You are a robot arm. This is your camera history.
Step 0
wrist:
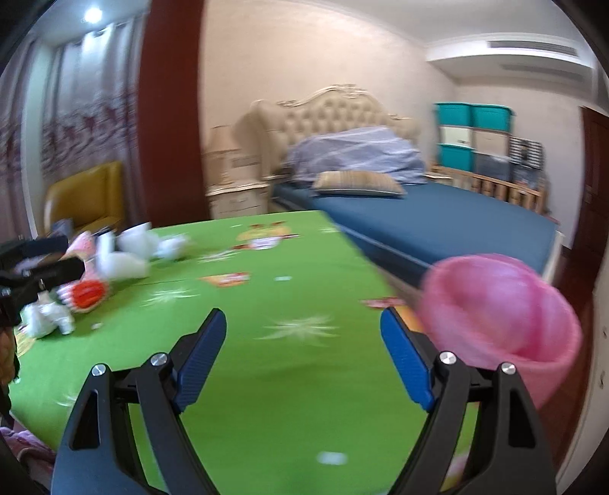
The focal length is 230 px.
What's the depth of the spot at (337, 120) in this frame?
2.067 metres
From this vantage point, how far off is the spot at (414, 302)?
0.784 metres
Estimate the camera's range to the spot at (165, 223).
0.818 metres
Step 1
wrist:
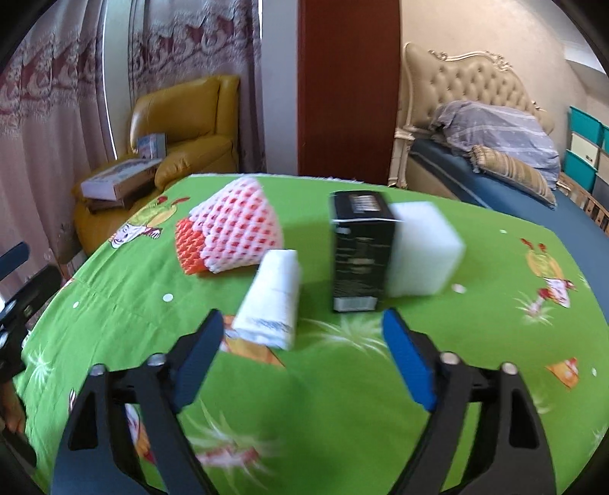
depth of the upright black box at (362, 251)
0.139 metres
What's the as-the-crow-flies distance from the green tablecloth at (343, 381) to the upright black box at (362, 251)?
0.086 metres
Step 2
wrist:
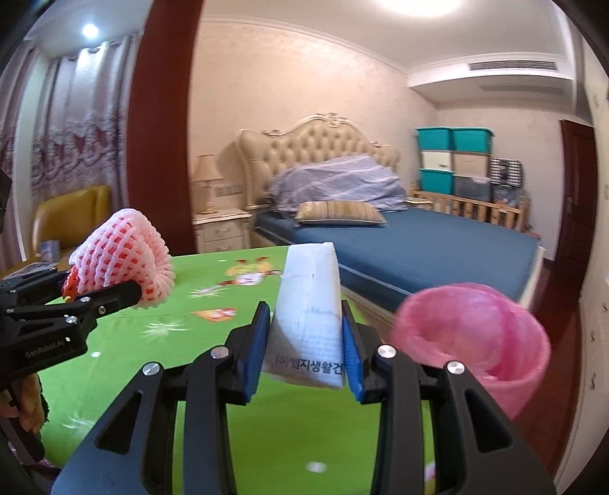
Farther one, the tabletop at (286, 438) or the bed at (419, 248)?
the bed
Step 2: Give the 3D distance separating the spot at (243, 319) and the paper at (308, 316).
0.254 metres
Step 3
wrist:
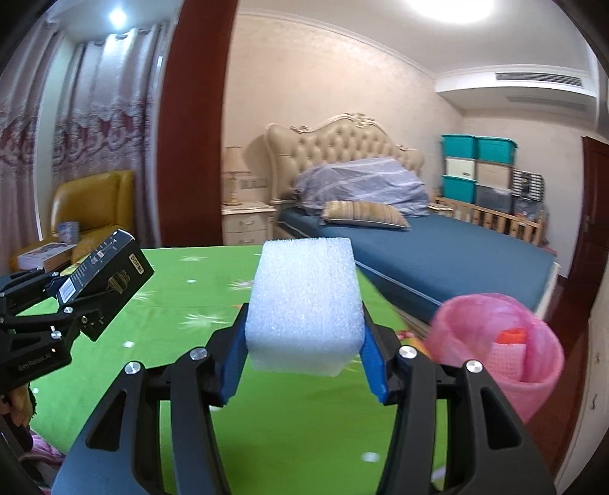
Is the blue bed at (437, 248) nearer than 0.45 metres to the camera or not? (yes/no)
no
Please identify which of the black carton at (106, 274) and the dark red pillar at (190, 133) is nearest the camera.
the black carton
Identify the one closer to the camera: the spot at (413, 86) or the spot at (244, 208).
the spot at (244, 208)
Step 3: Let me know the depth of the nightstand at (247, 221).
1.804 metres
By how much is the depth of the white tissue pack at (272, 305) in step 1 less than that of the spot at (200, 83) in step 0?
0.514 metres
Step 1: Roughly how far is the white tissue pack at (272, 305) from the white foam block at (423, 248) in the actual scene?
0.114 metres
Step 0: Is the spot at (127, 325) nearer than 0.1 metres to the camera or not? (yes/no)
no
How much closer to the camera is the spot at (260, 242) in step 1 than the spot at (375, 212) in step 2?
1.272 metres
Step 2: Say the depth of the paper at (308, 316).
0.100 metres
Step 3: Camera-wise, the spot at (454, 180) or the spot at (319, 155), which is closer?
the spot at (319, 155)
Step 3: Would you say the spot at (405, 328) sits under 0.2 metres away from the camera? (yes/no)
no
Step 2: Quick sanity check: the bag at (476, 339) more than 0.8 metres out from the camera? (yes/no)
no
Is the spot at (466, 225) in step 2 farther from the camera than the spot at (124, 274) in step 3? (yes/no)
yes
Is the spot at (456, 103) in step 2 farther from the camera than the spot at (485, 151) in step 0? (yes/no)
yes
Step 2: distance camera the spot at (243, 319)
0.327 metres
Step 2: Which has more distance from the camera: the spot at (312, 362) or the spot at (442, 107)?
the spot at (442, 107)
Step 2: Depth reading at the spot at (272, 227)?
1.773 metres
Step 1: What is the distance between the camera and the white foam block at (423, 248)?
0.155 metres
